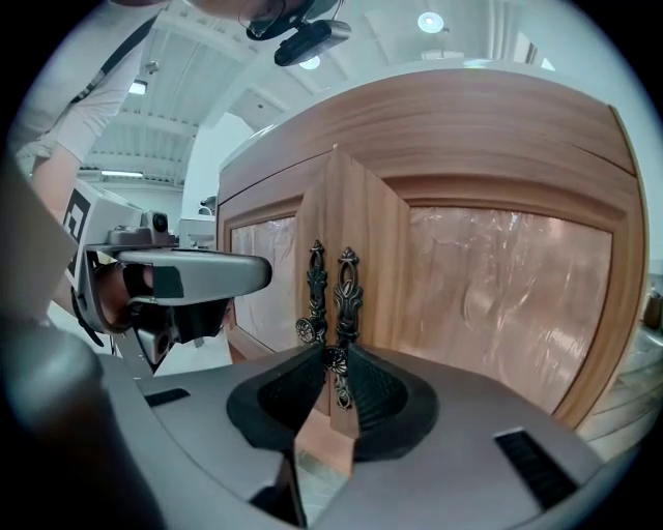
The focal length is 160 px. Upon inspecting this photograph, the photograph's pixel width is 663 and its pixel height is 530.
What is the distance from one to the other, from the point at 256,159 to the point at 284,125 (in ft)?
0.206

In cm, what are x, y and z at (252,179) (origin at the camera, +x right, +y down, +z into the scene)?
(-11.6, -11.8, 18.8)

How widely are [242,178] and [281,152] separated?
3.49 inches

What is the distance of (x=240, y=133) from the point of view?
290.9 centimetres

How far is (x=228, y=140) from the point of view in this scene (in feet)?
8.614

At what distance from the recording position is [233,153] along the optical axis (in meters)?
0.224

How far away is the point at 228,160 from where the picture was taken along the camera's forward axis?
0.767ft

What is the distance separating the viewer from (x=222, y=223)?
0.831 feet

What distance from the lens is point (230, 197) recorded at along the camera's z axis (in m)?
0.229

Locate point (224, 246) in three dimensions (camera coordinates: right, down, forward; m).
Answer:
(-0.209, -0.032, 0.257)

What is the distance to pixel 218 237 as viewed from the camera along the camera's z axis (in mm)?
270

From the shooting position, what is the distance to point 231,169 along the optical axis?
0.743 ft

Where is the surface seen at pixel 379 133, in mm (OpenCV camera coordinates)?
(37, -110, 105)

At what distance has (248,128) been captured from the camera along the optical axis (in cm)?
308.5
